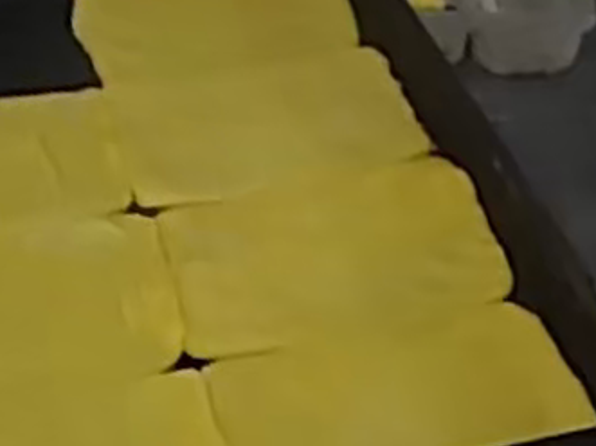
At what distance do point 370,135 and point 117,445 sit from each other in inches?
8.12

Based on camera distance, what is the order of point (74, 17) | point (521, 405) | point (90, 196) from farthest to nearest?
point (74, 17) > point (90, 196) > point (521, 405)

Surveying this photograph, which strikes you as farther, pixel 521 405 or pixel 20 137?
pixel 20 137

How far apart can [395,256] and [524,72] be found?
5.330 ft

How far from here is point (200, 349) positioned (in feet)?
1.827

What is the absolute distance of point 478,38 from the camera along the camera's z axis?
2.106 metres

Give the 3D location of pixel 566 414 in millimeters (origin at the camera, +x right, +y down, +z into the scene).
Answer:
(102, 73, 531)

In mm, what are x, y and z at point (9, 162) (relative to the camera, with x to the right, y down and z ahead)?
(-125, -26, 617)

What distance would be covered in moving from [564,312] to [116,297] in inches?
6.96

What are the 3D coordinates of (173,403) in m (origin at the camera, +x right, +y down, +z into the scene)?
(-0.048, 0.070, 0.543)

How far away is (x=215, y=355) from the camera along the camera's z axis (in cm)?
55.6

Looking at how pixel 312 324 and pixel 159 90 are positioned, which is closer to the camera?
pixel 312 324

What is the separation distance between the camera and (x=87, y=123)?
64.4 cm

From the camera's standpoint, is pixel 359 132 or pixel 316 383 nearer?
pixel 316 383

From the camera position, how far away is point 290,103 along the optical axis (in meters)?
0.668

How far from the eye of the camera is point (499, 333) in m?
0.571

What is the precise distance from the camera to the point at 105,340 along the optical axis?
0.552m

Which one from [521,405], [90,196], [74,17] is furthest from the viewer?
[74,17]

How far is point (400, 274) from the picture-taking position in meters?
0.598

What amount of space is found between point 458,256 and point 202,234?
110 mm

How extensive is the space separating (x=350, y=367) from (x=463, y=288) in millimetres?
67

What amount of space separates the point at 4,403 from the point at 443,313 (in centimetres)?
18.0

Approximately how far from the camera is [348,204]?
62.2cm
